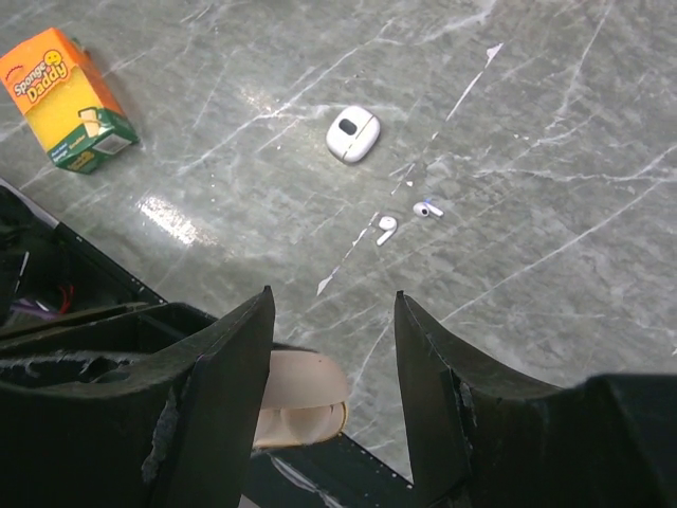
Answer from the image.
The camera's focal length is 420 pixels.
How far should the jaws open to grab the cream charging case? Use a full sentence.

The span of the cream charging case from edge to edge is 4.5 cm.

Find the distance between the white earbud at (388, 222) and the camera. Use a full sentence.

The white earbud at (388, 222) lies at roughly 42.8 cm from the camera.

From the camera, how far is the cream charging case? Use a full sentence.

The distance between the camera and the cream charging case comes out to 41.3 cm.

